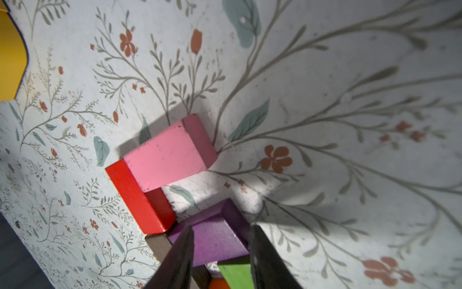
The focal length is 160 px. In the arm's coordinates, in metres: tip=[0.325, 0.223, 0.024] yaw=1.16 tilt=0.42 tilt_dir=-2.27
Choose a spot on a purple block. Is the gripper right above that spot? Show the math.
Purple block: at (220, 226)
Going straight down, the gripper lands at: (226, 231)
Error right in the image ≈ -0.004 m
Error up in the image ≈ 0.002 m
Image right, in the arm's axes = (cos(yaw), sin(yaw)) = (cos(1.16), sin(1.16)) = (0.399, 0.917)
Image up, in the arm's axes = (-sin(yaw), cos(yaw)) = (-0.917, 0.399)
Move = error right × image right + error up × image up = -0.004 × (0.399, 0.917) + 0.002 × (-0.917, 0.399) = (-0.003, -0.003) m
Target = tip + move = (0.325, 0.223) + (-0.003, -0.003) = (0.322, 0.220) m
Length of the move = √((-0.003)² + (-0.003)²) = 0.004 m
Lined up (within 0.02 m)? 0.004 < 0.02, so yes
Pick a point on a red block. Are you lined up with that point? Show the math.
Red block: at (150, 208)
Going straight down, the gripper lands at: (226, 231)
Error right in the image ≈ -0.061 m
Error up in the image ≈ -0.005 m, ignoring height (the point only appears above the landing spot because of the viewpoint)
Image right, in the arm's axes = (cos(yaw), sin(yaw)) = (cos(1.16), sin(1.16)) = (0.399, 0.917)
Image up, in the arm's axes = (-sin(yaw), cos(yaw)) = (-0.917, 0.399)
Move = error right × image right + error up × image up = -0.061 × (0.399, 0.917) + (-0.005) × (-0.917, 0.399) = (-0.020, -0.058) m
Target = tip + move = (0.325, 0.223) + (-0.020, -0.058) = (0.305, 0.165) m
Length of the move = √((-0.020)² + (-0.058)²) = 0.061 m
Lined up (within 0.02 m)? 0.061 ≥ 0.02, so no
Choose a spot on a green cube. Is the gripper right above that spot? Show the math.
Green cube: at (234, 268)
Going straight down, the gripper lands at: (226, 231)
Error right in the image ≈ 0.006 m
Error up in the image ≈ -0.027 m
Image right, in the arm's axes = (cos(yaw), sin(yaw)) = (cos(1.16), sin(1.16)) = (0.399, 0.917)
Image up, in the arm's axes = (-sin(yaw), cos(yaw)) = (-0.917, 0.399)
Move = error right × image right + error up × image up = 0.006 × (0.399, 0.917) + (-0.027) × (-0.917, 0.399) = (0.027, -0.005) m
Target = tip + move = (0.325, 0.223) + (0.027, -0.005) = (0.352, 0.218) m
Length of the move = √(0.027² + (-0.005)²) = 0.027 m
Lined up (within 0.02 m)? 0.027 ≥ 0.02, so no
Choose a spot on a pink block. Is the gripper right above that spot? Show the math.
Pink block: at (178, 154)
Going straight down, the gripper lands at: (226, 231)
Error right in the image ≈ -0.028 m
Error up in the image ≈ 0.044 m
Image right, in the arm's axes = (cos(yaw), sin(yaw)) = (cos(1.16), sin(1.16)) = (0.399, 0.917)
Image up, in the arm's axes = (-sin(yaw), cos(yaw)) = (-0.917, 0.399)
Move = error right × image right + error up × image up = -0.028 × (0.399, 0.917) + 0.044 × (-0.917, 0.399) = (-0.052, -0.008) m
Target = tip + move = (0.325, 0.223) + (-0.052, -0.008) = (0.273, 0.215) m
Length of the move = √((-0.052)² + (-0.008)²) = 0.053 m
Lined up (within 0.02 m)? 0.053 ≥ 0.02, so no
